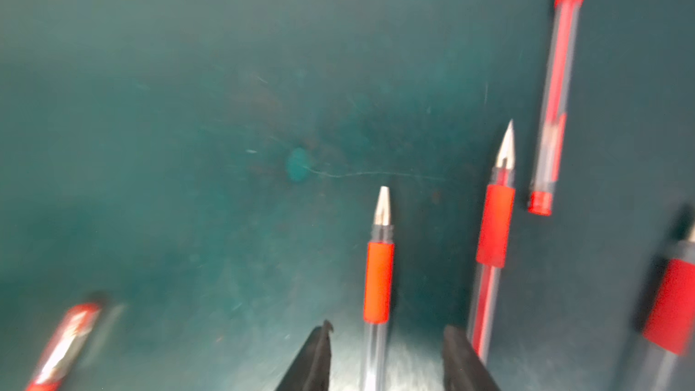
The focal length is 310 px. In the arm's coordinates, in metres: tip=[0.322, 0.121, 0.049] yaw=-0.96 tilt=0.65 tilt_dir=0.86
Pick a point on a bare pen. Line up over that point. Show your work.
Bare pen: pixel (379, 278)
Where the gripper would land: (399, 312)
Error right in the picture ≈ -0.006 m
Error up in the picture ≈ 0.014 m
Picture right, in the arm's axes = (cos(yaw), sin(yaw)) = (cos(-0.96), sin(-0.96)) = (0.574, -0.819)
Picture up, in the arm's axes = (-sin(yaw), cos(yaw)) = (0.819, 0.574)
Move = error right · picture right + error up · picture up = -0.006 · (0.574, -0.819) + 0.014 · (0.819, 0.574) = (0.008, 0.013) m
Goal = tip + move = (0.322, 0.121) + (0.008, 0.013) = (0.330, 0.134) m
Distance to move = √(0.008² + 0.013²) = 0.015 m
Lined up before moving (within 0.02 m)? 0.015 < 0.02, so yes
